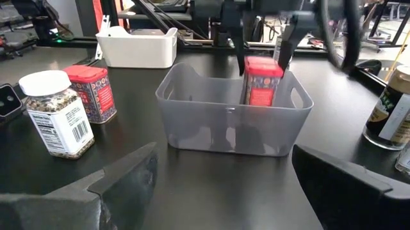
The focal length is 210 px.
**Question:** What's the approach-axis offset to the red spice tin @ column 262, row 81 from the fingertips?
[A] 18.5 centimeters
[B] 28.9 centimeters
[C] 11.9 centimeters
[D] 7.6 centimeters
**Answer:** [A] 18.5 centimeters

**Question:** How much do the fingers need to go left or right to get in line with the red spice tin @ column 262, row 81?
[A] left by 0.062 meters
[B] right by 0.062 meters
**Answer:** [B] right by 0.062 meters

